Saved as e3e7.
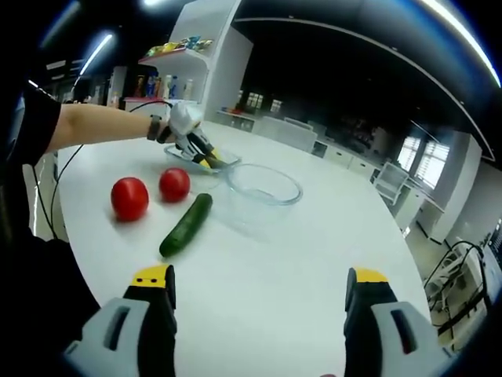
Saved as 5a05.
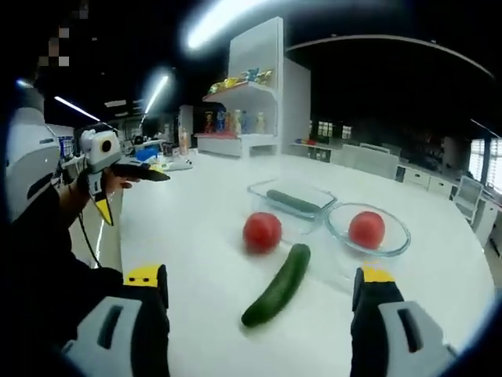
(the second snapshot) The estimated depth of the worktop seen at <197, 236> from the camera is 31 cm.
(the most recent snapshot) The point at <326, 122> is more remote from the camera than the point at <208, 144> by 213 cm.
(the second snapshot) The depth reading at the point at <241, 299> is 18 cm.
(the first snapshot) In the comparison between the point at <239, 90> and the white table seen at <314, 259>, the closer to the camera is the white table seen at <314, 259>.
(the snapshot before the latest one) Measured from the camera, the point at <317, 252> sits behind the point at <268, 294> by 9 cm.
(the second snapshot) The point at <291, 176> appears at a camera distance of 75 cm.
